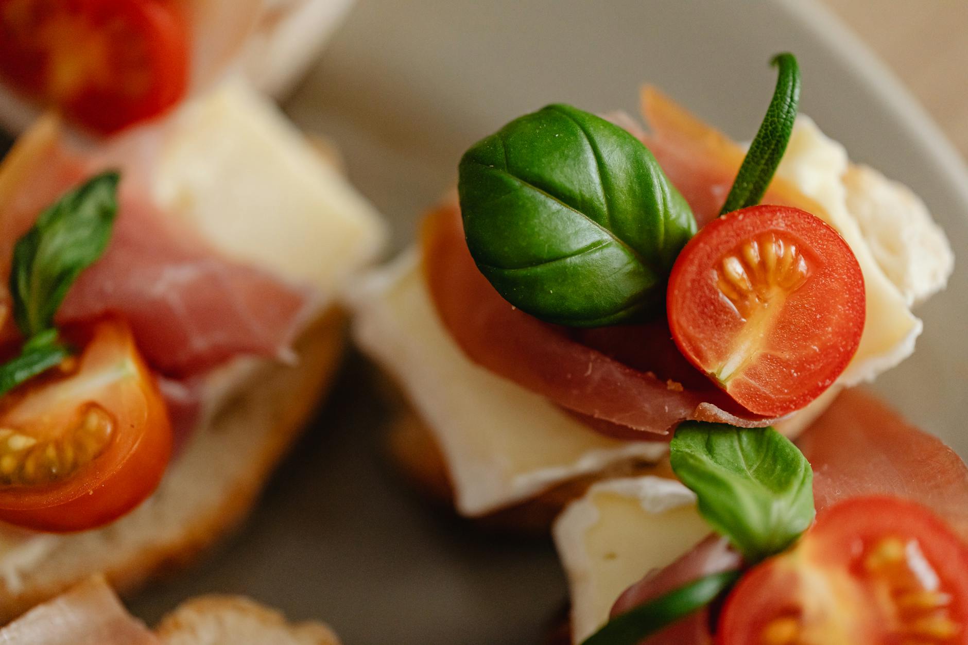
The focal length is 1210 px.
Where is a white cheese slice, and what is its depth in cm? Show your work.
Location: (548, 438)
Edge pixels: (422, 414), (935, 244)
Span in the image = √((935 − 422)² + (414 − 244)²) = 540 px
Physical span ≈ 8.0 cm
Distance = focal length × physical span / span in the image = 1210 × 8.0 / 540 = 17.9 cm
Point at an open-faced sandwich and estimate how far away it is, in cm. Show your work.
Location: (640, 297)
Edge pixels: (388, 370), (926, 210)
Span in the image = √((926 − 388)² + (370 − 210)²) = 561 px
Physical span ≈ 7.2 cm
Distance = focal length × physical span / span in the image = 1210 × 7.2 / 561 = 15.5 cm
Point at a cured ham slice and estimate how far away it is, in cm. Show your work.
Location: (566, 349)
Edge pixels: (424, 267), (766, 424)
Span in the image = √((766 − 424)² + (424 − 267)²) = 376 px
Physical span ≈ 5.0 cm
Distance = focal length × physical span / span in the image = 1210 × 5.0 / 376 = 16.1 cm
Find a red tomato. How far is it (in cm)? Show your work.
Location: (767, 306)
Edge pixels: (735, 213), (800, 407)
Span in the image = √((800 − 735)² + (407 − 213)²) = 205 px
Physical span ≈ 2.4 cm
Distance = focal length × physical span / span in the image = 1210 × 2.4 / 205 = 14.2 cm
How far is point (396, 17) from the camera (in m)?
0.232
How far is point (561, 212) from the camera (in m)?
0.143
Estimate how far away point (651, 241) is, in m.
0.147
